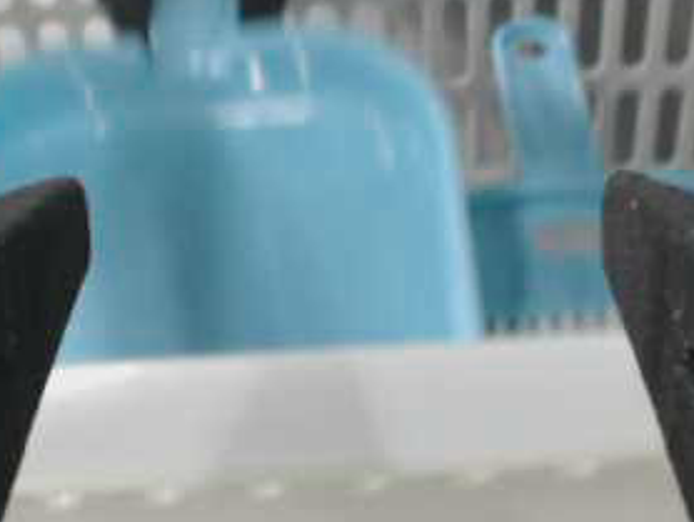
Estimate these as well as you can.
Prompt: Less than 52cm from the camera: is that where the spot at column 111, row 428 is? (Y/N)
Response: Y.

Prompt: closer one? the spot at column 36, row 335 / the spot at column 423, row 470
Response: Pretty sure it's the spot at column 36, row 335.

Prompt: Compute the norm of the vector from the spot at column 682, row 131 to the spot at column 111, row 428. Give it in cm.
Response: roughly 32.4cm

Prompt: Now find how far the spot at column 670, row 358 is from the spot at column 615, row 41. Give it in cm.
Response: It comes to 34.6cm.

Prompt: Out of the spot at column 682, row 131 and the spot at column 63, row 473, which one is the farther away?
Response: The spot at column 682, row 131 is deeper.

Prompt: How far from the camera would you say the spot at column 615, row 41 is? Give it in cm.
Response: The spot at column 615, row 41 sits about 47.3cm away.

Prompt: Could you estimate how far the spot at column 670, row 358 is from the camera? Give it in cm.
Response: 13.9cm, roughly.

